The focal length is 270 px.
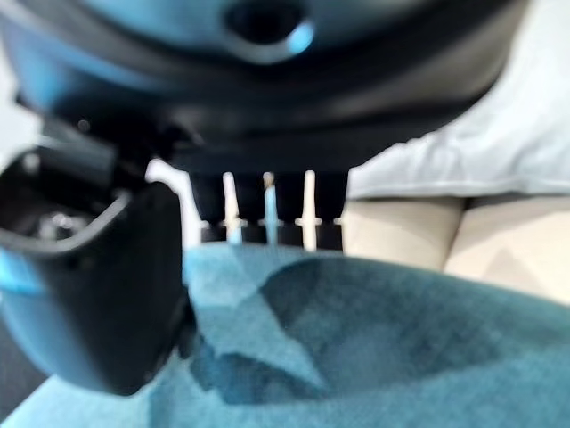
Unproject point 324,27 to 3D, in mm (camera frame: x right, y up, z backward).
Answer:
(7, 32, -43)

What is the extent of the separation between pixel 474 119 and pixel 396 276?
14.29 inches

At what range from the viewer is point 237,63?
4.7cm

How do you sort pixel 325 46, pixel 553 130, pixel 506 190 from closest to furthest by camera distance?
pixel 325 46, pixel 553 130, pixel 506 190

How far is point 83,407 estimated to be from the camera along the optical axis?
0.069 metres

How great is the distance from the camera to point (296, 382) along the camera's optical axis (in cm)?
7.3

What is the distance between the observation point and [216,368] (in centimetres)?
7.6

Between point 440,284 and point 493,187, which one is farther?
point 493,187

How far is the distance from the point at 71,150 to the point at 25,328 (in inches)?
1.54

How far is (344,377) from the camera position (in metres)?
0.074

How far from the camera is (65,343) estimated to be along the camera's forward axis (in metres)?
0.058

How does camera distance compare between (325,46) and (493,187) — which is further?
(493,187)

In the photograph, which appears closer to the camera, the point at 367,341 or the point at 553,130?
the point at 367,341

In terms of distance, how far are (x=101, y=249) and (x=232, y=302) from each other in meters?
0.043

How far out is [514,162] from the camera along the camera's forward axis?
318 millimetres

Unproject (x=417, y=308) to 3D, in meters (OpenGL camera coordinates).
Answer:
(0.041, -0.027, -0.084)

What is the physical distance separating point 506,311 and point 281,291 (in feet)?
0.227

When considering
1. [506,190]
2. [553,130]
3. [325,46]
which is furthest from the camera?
[506,190]

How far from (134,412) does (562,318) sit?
0.409ft

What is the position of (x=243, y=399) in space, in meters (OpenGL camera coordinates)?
(-0.011, -0.046, -0.071)

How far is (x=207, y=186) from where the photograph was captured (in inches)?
4.35

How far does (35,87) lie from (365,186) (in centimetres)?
46.0

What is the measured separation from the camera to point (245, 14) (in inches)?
1.61
